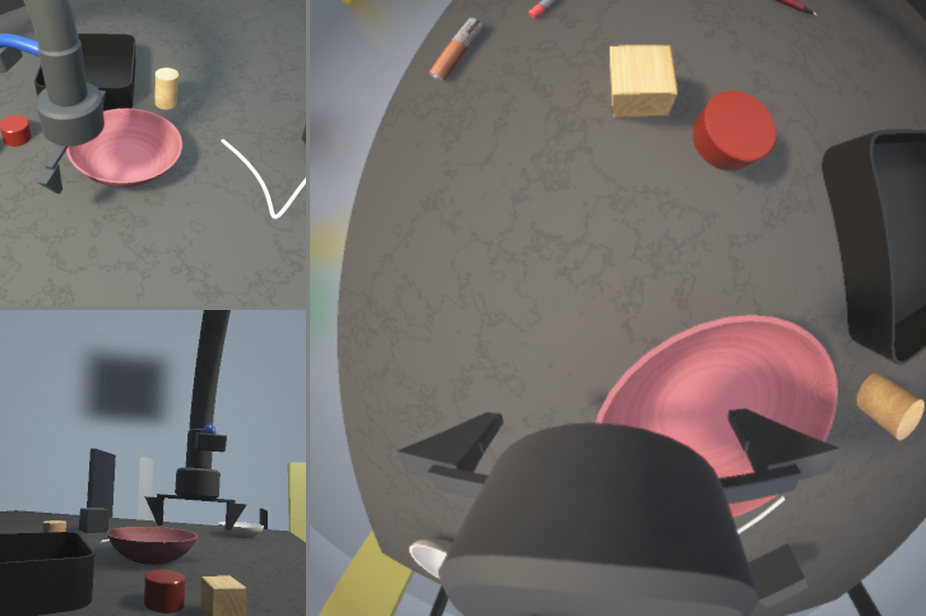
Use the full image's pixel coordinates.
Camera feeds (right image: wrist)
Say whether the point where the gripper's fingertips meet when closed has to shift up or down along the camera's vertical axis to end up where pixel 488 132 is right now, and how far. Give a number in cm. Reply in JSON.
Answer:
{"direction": "up", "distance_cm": 16.2}

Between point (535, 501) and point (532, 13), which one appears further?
point (532, 13)

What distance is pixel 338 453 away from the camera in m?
1.157

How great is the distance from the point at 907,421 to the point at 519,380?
30.2cm

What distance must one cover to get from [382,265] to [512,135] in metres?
0.133

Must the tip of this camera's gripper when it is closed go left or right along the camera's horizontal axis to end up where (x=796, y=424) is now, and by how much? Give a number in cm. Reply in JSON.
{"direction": "right", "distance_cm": 13.1}

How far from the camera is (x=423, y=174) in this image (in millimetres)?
157

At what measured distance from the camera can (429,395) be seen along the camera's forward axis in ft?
0.637

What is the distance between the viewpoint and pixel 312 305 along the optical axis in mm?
935

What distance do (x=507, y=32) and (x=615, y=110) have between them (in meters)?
0.111

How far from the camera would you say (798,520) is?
0.239 metres

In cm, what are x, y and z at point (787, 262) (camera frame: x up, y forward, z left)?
(3.0, 17.2, -11.1)

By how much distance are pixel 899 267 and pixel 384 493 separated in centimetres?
58.2

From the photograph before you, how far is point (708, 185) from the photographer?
0.531 feet

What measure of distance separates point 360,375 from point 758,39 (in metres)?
0.421

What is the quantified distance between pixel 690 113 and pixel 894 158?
0.186 meters

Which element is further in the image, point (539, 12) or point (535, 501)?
point (539, 12)

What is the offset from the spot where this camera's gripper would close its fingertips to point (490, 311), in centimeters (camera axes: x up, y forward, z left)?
(4.9, 5.0, 7.9)

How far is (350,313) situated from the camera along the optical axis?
0.586ft

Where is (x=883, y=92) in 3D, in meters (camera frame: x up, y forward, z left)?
(0.192, 0.135, -0.233)

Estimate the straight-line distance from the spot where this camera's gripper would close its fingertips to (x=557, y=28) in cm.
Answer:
24.4

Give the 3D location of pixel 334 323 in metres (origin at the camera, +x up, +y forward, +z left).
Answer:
(-0.072, 0.955, 1.343)

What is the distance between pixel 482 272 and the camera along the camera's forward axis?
0.568ft

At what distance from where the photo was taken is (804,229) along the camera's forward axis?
0.167 m
